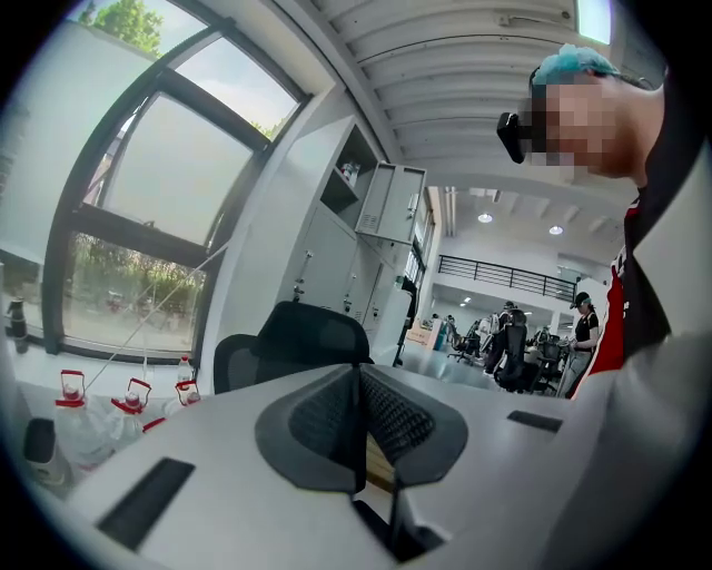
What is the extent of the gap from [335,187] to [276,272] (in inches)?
20.19

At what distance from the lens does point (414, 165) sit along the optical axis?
1.812 metres

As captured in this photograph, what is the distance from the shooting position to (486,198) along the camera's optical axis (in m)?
4.386

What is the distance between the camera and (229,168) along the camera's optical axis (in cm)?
83.5

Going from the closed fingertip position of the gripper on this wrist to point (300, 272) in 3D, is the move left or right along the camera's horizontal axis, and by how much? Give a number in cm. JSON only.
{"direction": "left", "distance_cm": 19.6}

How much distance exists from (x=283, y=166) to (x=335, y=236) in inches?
20.24

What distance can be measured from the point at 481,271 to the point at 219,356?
673.8 centimetres

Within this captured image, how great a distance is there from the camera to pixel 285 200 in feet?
1.957

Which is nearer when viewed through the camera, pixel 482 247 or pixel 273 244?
pixel 273 244

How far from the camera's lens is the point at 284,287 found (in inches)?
19.61

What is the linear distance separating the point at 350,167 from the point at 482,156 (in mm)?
1721

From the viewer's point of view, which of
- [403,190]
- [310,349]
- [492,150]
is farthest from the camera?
[492,150]

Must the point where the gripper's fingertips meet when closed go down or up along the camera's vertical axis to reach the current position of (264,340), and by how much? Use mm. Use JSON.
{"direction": "down", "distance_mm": 95}

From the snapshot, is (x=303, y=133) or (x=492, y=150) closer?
(x=303, y=133)

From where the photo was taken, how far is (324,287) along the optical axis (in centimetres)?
65.0

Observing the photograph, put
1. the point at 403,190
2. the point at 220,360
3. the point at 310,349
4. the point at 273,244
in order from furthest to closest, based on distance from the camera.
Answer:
the point at 403,190 → the point at 273,244 → the point at 310,349 → the point at 220,360

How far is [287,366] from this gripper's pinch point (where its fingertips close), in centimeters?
44.9

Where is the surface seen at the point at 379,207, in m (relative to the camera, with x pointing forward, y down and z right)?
(0.762, -0.356, 0.106)

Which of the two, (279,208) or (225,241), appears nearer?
(279,208)

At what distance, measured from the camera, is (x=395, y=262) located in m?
1.246

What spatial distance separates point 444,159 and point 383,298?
182.6 cm

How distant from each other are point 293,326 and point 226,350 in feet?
0.646

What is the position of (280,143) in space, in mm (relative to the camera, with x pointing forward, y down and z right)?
(900, -951, -524)

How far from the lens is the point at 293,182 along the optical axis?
612 mm

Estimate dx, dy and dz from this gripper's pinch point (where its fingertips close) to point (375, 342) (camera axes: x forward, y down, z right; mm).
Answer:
(1148, 413, 130)

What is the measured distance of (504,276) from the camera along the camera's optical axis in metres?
4.725

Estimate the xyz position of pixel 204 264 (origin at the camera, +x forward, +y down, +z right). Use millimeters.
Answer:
(597, -79, -683)
